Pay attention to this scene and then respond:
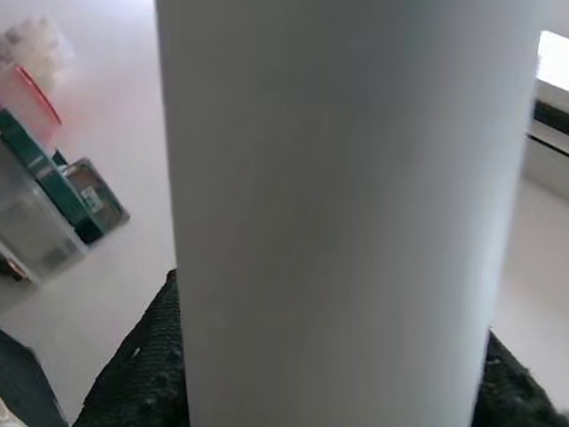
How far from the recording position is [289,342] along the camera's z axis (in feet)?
0.194

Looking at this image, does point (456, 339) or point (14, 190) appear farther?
point (14, 190)

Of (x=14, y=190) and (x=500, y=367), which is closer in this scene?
(x=500, y=367)

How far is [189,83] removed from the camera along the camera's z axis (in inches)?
2.13

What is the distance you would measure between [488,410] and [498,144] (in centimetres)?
3.6

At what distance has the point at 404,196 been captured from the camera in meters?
0.055

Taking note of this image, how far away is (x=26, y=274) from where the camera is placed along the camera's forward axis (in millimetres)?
1066

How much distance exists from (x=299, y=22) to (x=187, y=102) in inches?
0.60

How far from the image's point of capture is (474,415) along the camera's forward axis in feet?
0.211

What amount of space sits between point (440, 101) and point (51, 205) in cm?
111.9

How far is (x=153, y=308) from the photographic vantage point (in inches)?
3.21

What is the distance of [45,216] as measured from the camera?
3.383ft

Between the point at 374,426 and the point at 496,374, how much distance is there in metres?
0.022

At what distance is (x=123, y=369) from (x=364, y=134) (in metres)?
0.046

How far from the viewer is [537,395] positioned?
6.5 cm

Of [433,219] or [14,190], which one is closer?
[433,219]

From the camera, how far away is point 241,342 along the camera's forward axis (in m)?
0.060

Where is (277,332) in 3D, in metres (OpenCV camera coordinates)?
(-0.001, 0.015, 0.059)

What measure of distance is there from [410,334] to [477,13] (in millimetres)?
37

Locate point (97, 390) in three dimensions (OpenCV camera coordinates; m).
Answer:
(-0.026, 0.025, 0.063)

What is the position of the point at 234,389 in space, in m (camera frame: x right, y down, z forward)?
(-0.006, 0.023, 0.059)
